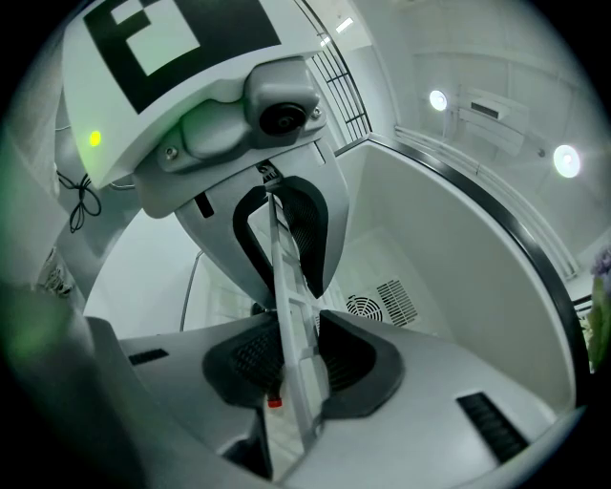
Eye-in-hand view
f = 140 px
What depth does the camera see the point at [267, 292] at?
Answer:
Its depth is about 4.1 inches.
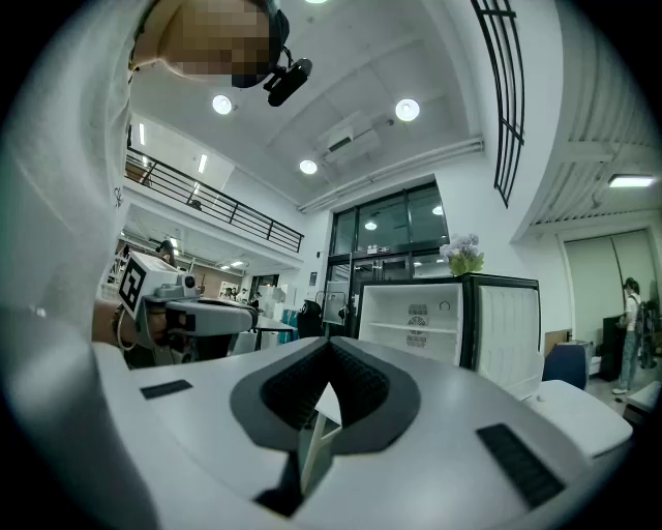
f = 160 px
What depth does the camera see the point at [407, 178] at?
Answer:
Its depth is about 154.1 inches.
